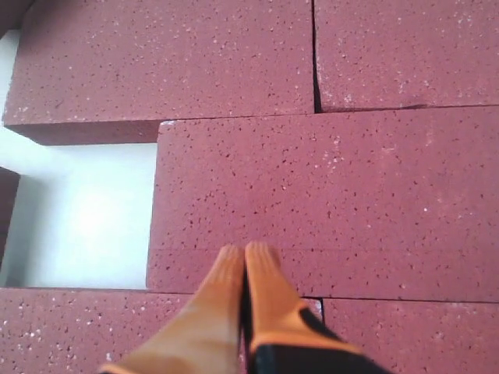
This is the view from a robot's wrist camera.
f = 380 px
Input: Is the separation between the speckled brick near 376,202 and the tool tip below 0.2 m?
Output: yes
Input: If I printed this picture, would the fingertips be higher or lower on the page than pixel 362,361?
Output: higher
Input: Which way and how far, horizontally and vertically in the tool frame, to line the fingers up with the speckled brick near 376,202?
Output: 0.082 m right and 0.031 m down
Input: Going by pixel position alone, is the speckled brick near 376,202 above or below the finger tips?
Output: above
